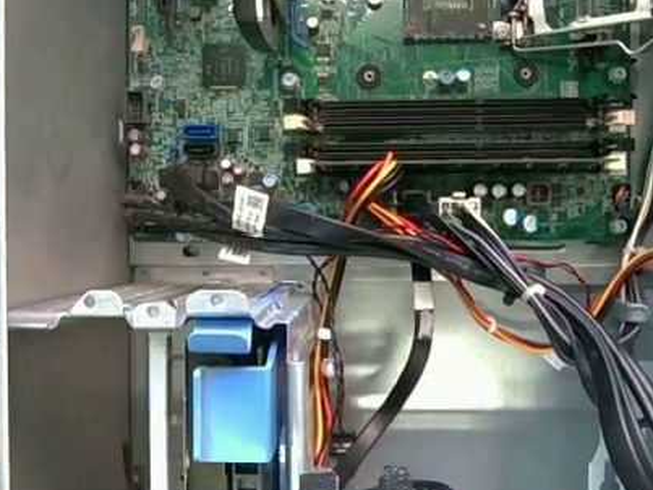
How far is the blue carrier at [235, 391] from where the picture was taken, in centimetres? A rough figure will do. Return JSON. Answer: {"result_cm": 18}
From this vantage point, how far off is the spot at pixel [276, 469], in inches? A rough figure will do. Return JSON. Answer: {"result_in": 7}
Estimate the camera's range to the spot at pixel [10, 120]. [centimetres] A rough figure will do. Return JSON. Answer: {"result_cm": 21}
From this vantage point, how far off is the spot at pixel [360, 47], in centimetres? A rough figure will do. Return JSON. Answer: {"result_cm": 31}
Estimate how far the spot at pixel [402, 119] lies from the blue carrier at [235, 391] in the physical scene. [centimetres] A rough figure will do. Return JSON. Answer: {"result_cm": 17}
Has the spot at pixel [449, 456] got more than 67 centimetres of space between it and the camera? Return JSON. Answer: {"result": false}
